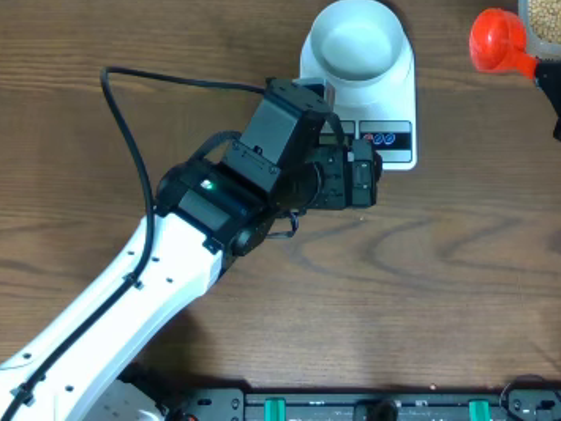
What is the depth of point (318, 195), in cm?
69.6
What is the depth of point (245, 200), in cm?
54.9
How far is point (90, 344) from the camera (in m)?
0.455
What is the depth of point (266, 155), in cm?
57.9
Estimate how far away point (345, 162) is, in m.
0.683
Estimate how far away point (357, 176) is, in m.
0.700
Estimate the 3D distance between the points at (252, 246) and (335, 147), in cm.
15.8
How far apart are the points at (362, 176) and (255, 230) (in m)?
0.180
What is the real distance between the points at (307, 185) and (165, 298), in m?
0.207
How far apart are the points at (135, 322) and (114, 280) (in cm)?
3.2
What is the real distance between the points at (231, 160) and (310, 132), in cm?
6.9
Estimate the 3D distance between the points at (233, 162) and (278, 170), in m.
0.041
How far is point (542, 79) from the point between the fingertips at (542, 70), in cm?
1.2
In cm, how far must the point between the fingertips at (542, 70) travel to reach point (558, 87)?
2.7
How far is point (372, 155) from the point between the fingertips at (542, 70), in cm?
18.1
